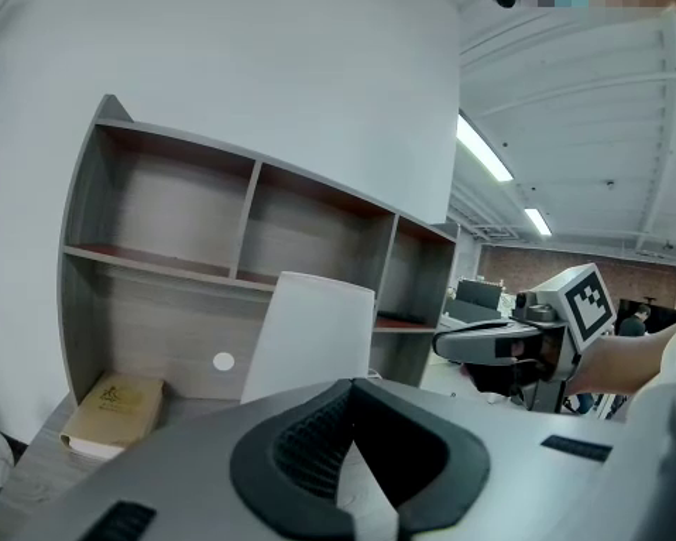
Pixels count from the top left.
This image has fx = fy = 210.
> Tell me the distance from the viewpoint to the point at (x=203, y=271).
That's 34.3 centimeters.
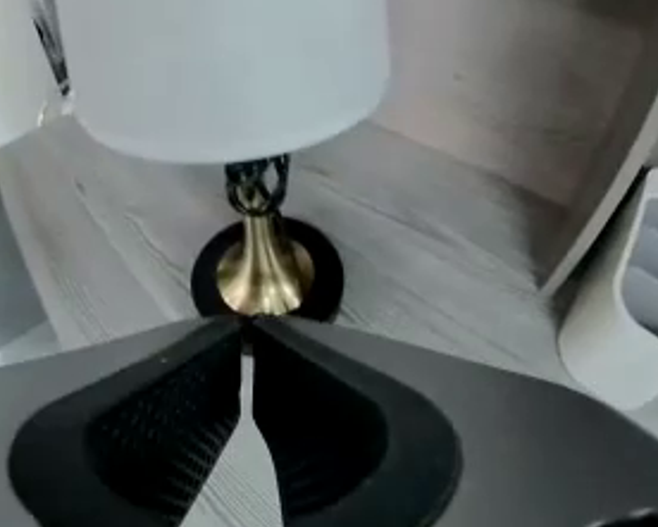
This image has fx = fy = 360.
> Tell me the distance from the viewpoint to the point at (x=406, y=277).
That's 35.3 centimeters.
